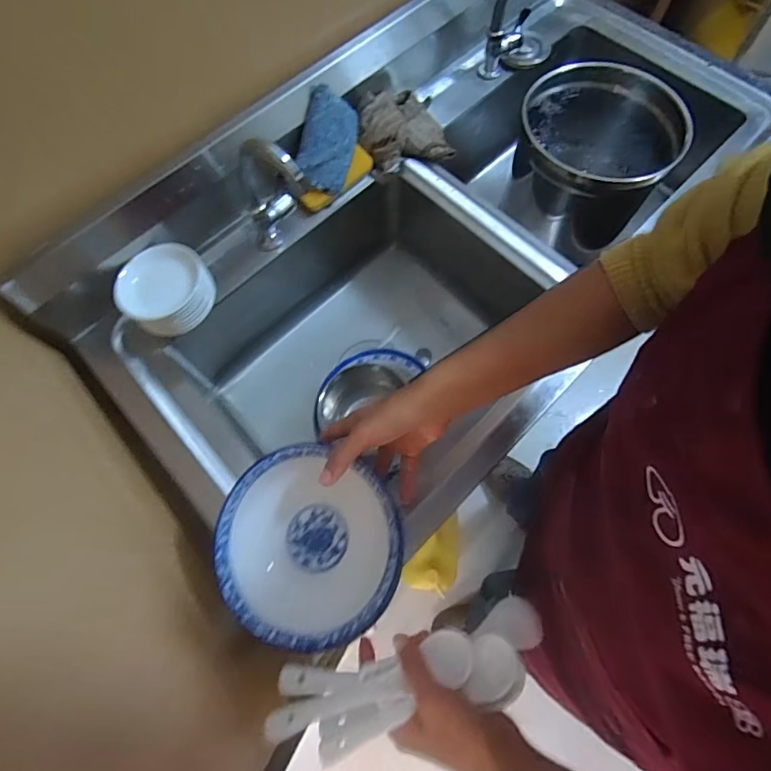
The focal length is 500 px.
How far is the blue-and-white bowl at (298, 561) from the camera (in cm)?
44.8
